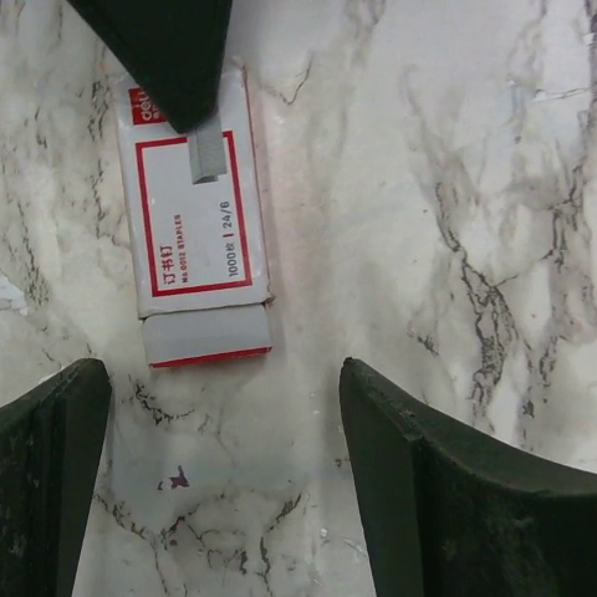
gap fingertips the box at [199, 254] = 0.03 m
L/R of the red label at [147, 115] w.r.t. gripper = left
